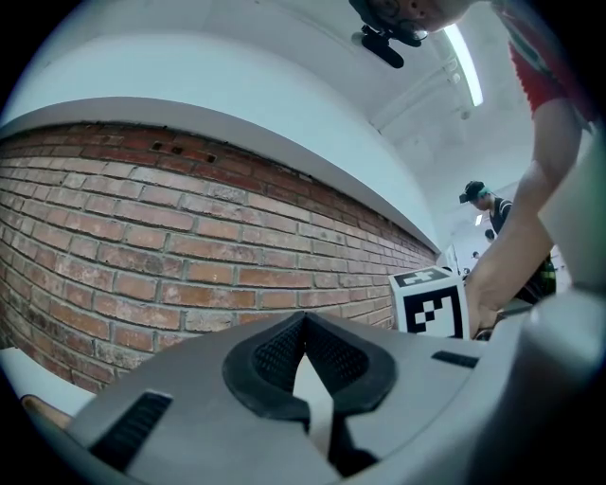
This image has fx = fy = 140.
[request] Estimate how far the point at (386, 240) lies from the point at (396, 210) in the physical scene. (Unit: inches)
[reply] 8.2 inches
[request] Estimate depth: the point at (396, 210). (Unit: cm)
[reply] 79.7 centimetres
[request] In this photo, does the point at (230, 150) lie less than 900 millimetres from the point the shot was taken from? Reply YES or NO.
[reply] YES
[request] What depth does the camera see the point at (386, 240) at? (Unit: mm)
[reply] 895 millimetres
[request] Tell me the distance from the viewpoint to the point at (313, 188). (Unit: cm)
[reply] 61.4 centimetres
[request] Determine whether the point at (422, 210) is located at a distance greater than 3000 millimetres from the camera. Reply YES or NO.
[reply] NO
